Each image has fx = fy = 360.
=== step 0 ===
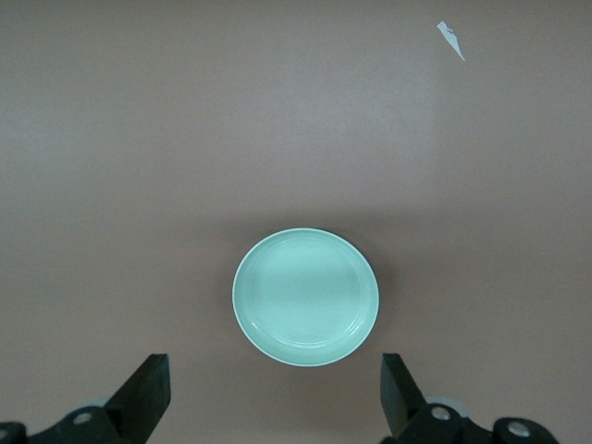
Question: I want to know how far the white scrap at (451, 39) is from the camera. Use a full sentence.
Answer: Relative to the camera, the white scrap at (451, 39) sits at a depth of 43.2 cm.

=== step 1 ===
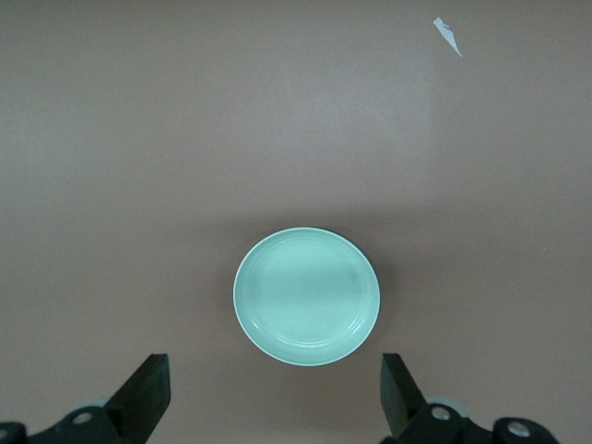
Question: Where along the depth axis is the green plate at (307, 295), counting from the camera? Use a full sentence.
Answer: From the viewpoint of this photo, the green plate at (307, 295) is 50.0 cm away.

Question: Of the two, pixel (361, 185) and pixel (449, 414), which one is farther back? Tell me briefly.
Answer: For pixel (361, 185) versus pixel (449, 414), the deeper object is pixel (361, 185).

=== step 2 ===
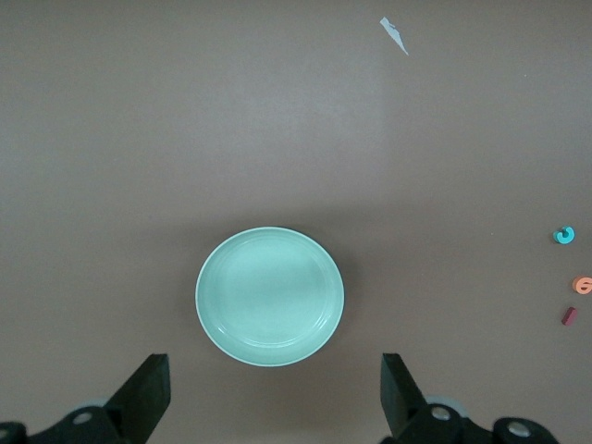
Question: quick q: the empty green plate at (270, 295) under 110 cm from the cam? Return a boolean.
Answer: true

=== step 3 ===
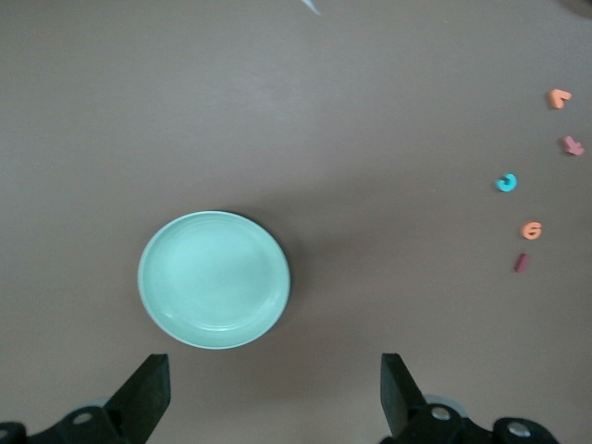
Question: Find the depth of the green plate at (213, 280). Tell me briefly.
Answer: The depth of the green plate at (213, 280) is 49.6 cm.

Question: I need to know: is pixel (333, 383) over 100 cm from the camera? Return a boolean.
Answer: false

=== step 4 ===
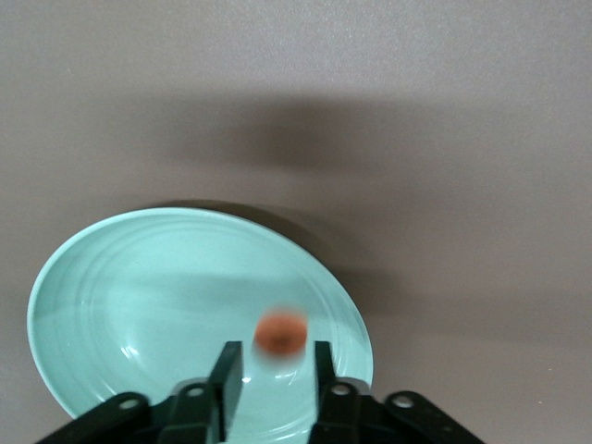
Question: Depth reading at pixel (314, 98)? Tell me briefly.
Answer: The image puts pixel (314, 98) at a depth of 17.0 cm.

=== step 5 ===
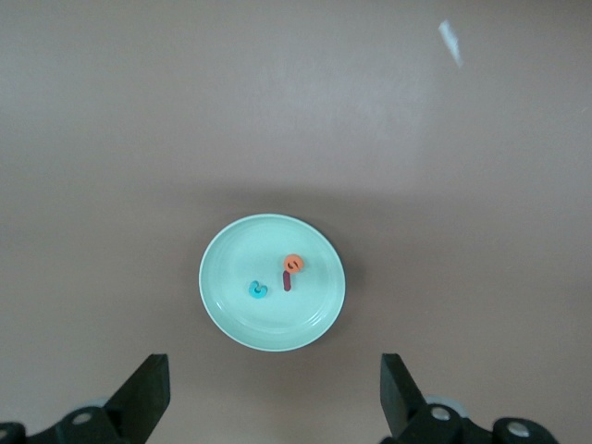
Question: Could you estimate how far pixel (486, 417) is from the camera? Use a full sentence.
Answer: From the viewpoint of this photo, pixel (486, 417) is 53.7 cm away.

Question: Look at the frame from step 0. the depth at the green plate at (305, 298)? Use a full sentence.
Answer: The estimated depth of the green plate at (305, 298) from the camera is 50.1 cm.

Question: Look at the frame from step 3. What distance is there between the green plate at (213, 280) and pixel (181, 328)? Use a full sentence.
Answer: Going straight from the green plate at (213, 280) to pixel (181, 328) covers 8.1 cm.

